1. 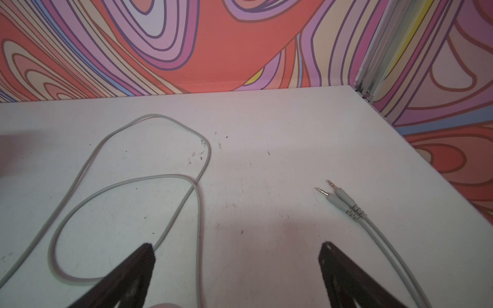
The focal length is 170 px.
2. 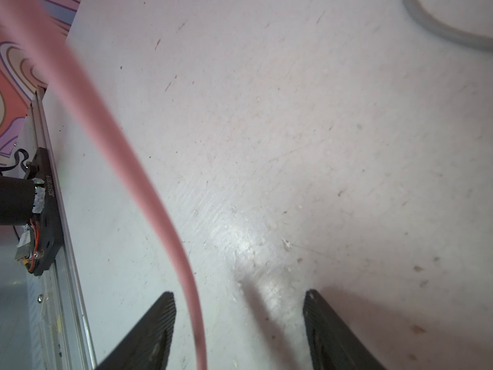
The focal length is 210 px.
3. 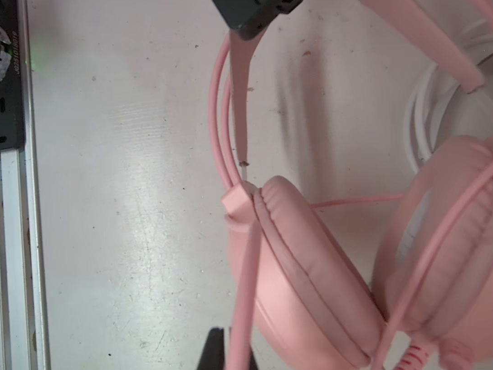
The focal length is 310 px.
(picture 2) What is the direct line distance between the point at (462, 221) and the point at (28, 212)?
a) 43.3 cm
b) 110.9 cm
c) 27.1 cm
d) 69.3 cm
a
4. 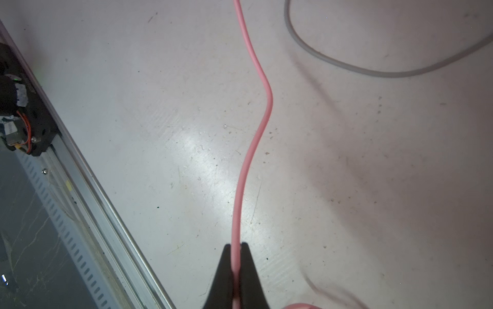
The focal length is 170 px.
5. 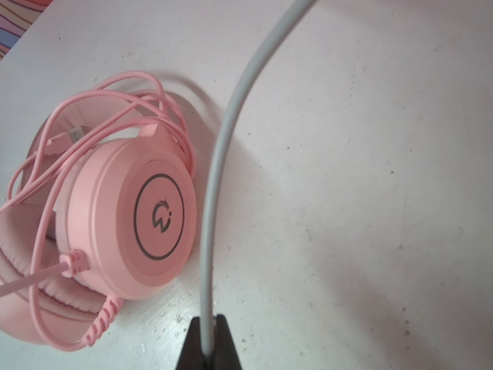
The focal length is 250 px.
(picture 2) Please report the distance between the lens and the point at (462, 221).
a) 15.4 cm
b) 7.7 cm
b
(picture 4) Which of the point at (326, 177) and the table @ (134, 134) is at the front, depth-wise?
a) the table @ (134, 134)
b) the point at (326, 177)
b
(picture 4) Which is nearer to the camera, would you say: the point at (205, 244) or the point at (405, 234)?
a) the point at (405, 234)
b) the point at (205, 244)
a
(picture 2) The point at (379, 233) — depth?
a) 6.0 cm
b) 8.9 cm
b
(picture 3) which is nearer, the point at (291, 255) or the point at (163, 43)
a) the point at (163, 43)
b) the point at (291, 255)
b
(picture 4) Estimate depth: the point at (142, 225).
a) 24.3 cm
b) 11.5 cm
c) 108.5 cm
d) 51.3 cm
a
